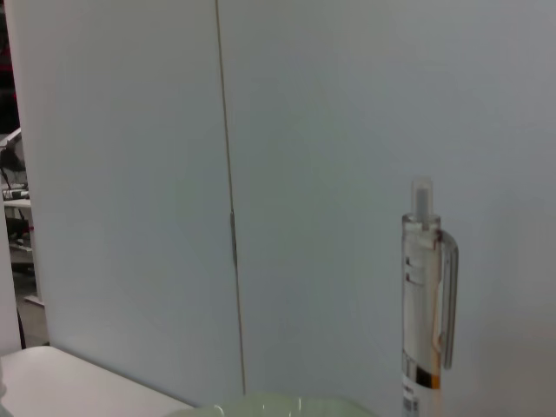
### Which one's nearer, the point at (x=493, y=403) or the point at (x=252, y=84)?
The point at (x=493, y=403).

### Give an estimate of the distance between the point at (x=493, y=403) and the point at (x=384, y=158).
0.17 meters.

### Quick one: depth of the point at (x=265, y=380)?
0.47 meters.

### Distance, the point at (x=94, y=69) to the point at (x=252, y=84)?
0.24 meters.

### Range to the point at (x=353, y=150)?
0.38 meters.

